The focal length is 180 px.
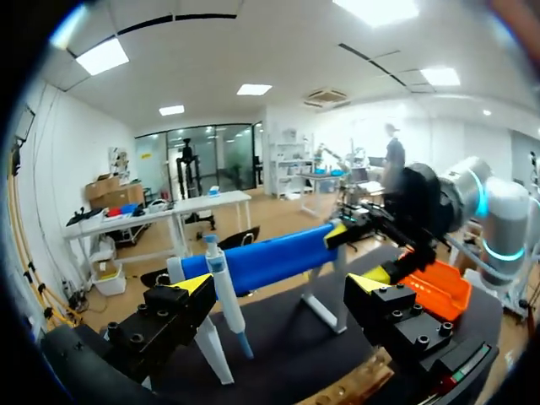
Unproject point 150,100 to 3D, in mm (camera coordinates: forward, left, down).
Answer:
(2437, 2628, -2271)

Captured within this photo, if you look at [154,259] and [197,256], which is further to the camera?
[154,259]

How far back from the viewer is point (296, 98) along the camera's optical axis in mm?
3767

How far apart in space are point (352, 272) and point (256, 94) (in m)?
4.041

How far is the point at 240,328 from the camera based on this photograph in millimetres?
208

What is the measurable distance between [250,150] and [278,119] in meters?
1.682

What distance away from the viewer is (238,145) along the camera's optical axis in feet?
18.147

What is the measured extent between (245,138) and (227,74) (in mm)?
3306

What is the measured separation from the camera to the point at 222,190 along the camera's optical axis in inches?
224.68

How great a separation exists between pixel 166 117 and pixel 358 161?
5.140 meters

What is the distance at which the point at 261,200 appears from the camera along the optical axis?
4.566 metres

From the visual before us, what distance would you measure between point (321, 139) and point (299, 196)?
6.660 ft

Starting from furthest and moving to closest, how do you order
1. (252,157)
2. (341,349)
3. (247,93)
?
(252,157), (247,93), (341,349)

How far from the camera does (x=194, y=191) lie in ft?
9.345

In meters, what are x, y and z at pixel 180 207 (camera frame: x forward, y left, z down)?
(1.614, 0.991, -0.041)

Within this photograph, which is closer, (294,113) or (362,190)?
(362,190)

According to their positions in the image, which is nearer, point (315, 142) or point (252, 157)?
point (315, 142)

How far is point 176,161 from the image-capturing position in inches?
101.81

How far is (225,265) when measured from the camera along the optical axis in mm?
204

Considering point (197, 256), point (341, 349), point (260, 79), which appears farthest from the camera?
point (260, 79)

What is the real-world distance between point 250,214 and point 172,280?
3418 mm

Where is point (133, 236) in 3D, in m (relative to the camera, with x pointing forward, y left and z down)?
(2.221, 2.387, 0.419)

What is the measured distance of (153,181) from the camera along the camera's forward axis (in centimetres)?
461.0
